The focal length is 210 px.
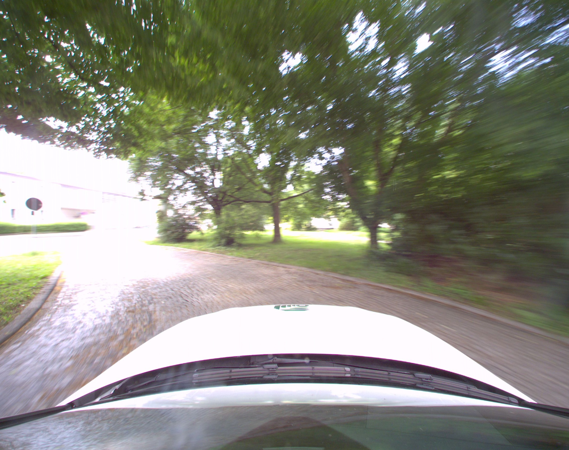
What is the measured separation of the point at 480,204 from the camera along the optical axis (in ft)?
14.8

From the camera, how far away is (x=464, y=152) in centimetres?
296

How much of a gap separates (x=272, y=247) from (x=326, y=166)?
8.00 m

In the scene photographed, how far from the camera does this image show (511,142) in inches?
105

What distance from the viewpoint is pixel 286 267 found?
23.9 feet

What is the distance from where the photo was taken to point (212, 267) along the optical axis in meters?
7.46

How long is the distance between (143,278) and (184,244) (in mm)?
9313

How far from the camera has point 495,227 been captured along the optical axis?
398cm

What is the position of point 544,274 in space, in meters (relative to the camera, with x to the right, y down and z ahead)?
(4.10, 0.81, 3.41)

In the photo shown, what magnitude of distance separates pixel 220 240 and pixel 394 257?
9538mm

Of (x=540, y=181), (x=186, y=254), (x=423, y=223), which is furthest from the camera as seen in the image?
(x=186, y=254)

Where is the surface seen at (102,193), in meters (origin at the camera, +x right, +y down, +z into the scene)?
(-36.61, -5.82, 41.90)

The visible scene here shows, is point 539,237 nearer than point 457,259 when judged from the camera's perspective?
Yes

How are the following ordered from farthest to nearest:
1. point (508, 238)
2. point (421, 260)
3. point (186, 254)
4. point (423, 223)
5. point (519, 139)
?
point (186, 254), point (421, 260), point (423, 223), point (508, 238), point (519, 139)

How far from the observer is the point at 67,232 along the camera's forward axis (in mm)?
29586

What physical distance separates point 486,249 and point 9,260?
15130mm

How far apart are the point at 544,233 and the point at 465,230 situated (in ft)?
6.58

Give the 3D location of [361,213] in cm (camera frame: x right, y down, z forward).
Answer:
(215, -30, 631)

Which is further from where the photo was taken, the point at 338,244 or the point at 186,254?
the point at 338,244

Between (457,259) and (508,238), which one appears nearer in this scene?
(508,238)

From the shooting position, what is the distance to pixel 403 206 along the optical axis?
5911 millimetres

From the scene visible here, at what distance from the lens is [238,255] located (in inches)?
388

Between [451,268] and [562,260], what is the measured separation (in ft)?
5.71
